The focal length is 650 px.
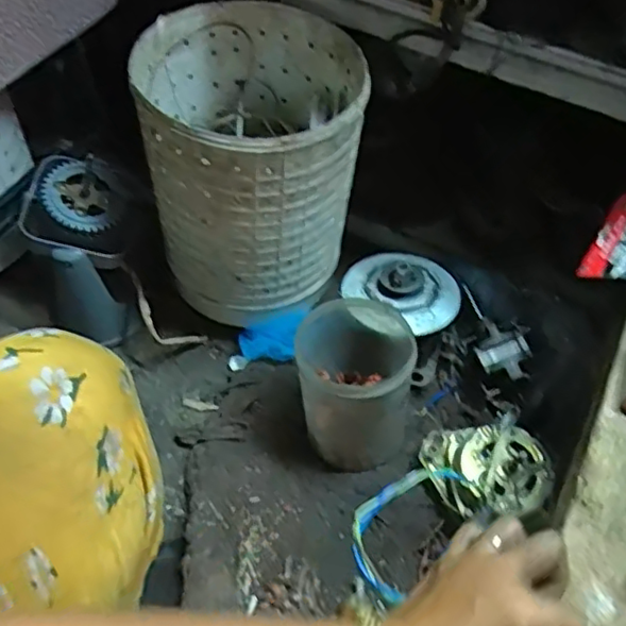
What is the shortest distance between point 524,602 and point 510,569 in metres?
0.020

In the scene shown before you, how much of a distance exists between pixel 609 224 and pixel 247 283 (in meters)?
0.429

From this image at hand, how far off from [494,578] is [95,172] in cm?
67.4

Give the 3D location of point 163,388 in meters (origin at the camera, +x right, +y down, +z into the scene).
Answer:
(-0.210, 0.105, 0.911)

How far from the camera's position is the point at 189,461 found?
82.9 cm

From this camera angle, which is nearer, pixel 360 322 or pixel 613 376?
pixel 613 376

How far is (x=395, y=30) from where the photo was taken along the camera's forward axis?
74.6 cm

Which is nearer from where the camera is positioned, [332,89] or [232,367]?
[332,89]

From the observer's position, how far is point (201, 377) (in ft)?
3.027

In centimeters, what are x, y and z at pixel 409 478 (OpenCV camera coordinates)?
(10.0, 17.2, 68.5)

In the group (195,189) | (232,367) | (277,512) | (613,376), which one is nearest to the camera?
(613,376)

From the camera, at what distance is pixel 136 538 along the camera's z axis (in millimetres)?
376

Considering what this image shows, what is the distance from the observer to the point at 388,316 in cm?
80.3

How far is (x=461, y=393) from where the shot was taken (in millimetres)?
908

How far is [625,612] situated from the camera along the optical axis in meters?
0.454

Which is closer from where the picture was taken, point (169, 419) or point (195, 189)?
point (195, 189)

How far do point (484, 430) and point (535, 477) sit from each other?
2.98 inches

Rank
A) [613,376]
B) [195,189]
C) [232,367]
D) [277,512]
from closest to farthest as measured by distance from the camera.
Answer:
[613,376], [195,189], [277,512], [232,367]

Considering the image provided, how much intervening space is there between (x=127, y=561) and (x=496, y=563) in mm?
223

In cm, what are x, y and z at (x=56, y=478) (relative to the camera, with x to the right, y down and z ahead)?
(-12.9, 8.3, 32.6)

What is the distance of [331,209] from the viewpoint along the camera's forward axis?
79.0 cm

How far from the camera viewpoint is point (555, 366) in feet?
2.713

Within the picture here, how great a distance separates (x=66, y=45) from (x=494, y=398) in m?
0.696
